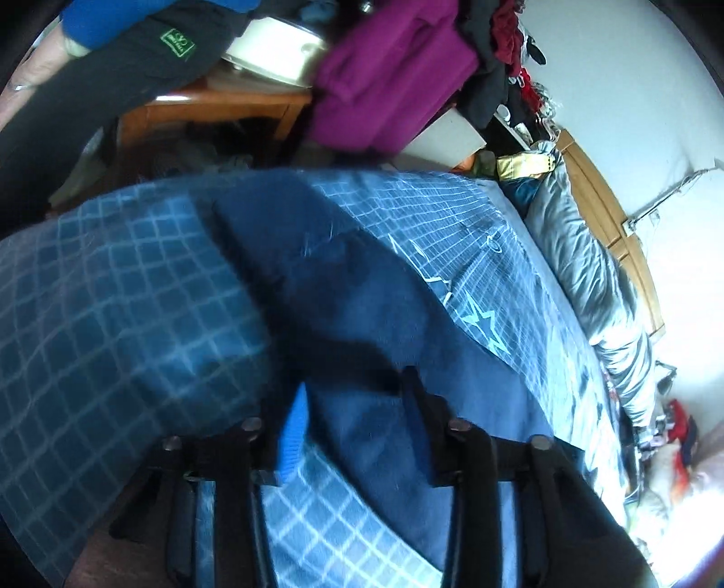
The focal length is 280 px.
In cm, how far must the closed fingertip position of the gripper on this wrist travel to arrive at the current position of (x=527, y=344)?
26.7

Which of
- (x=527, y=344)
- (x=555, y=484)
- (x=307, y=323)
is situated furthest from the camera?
(x=527, y=344)

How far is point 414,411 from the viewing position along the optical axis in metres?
0.092

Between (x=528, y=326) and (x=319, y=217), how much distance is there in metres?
0.324

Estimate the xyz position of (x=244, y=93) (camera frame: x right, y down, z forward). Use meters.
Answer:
(-0.184, -0.326, 0.321)

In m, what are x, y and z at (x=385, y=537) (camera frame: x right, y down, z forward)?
(0.011, 0.109, 0.093)

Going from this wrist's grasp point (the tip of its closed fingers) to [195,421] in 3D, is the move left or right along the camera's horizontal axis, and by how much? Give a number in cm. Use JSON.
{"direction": "left", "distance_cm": 6.0}

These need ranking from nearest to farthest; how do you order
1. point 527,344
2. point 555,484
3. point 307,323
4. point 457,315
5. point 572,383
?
point 555,484 < point 307,323 < point 457,315 < point 527,344 < point 572,383

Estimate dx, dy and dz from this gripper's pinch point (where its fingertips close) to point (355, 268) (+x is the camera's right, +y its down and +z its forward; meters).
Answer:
(-0.002, -0.051, 0.012)

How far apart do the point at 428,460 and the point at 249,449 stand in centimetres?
4.9

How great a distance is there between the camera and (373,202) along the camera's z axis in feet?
0.772

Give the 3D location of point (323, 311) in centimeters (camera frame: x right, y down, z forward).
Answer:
(-1.6, 0.5, 12.2)

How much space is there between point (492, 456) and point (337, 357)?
0.073 m

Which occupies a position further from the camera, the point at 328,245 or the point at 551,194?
the point at 551,194

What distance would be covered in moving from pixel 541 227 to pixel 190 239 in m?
1.139

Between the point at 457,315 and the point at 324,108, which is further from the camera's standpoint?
the point at 324,108

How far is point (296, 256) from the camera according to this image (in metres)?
0.134

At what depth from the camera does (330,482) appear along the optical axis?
9.6 cm

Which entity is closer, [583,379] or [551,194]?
[583,379]

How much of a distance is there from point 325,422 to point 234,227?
0.100 metres

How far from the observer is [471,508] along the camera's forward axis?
4.4cm

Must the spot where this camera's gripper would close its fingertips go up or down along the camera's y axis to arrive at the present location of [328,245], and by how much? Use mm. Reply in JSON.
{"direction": "up", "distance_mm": 64}

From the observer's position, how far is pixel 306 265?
0.439 ft

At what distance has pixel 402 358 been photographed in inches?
4.95

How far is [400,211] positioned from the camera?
258 millimetres

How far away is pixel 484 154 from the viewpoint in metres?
0.979
